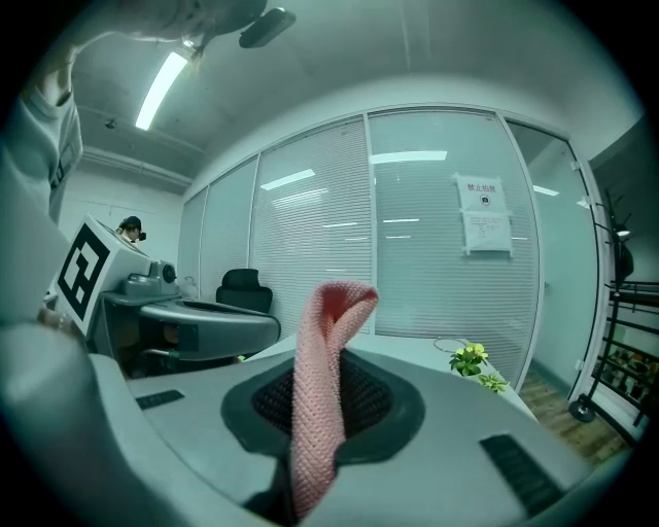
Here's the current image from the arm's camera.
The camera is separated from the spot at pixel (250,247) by 126 centimetres.
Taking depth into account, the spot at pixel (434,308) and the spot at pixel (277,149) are 173 centimetres apart.
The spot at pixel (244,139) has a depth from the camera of 139 centimetres.
